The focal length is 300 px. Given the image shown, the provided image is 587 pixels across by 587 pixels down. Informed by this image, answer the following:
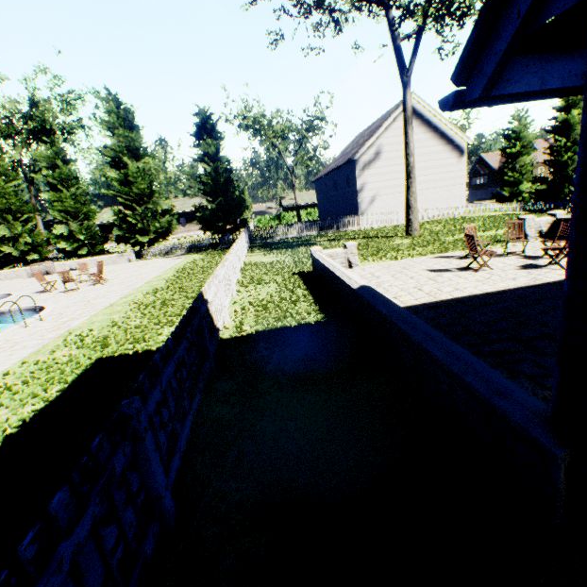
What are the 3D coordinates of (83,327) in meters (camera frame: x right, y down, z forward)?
(-6.37, 1.04, 9.22)

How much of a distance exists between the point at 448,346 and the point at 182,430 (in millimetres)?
3194

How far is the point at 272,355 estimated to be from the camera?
5.64 meters

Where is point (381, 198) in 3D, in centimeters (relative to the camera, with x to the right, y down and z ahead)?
(795, -854, 2707)

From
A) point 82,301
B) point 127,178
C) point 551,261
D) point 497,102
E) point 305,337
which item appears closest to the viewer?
point 497,102

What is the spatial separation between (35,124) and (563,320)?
5224 centimetres

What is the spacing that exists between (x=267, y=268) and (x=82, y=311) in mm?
7429

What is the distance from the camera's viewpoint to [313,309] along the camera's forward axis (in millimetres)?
7696

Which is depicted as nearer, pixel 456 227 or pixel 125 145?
pixel 456 227

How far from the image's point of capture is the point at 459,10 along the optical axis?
12.2 meters

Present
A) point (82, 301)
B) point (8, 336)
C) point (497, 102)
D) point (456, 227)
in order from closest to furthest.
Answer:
point (497, 102) → point (8, 336) → point (82, 301) → point (456, 227)

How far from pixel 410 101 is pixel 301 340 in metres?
16.7

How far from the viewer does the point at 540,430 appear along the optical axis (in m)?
2.20

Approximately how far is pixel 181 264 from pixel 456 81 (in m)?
19.6

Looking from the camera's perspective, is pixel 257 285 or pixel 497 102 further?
pixel 257 285

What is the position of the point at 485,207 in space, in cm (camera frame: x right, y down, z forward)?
(1670, -751, 2607)

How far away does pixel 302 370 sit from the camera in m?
4.96

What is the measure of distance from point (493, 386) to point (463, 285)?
6.07m

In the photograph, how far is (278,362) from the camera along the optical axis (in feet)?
17.7

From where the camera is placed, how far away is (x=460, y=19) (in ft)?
42.9

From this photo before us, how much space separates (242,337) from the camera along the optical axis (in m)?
6.83

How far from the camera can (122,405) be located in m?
2.36

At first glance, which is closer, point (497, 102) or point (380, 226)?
point (497, 102)
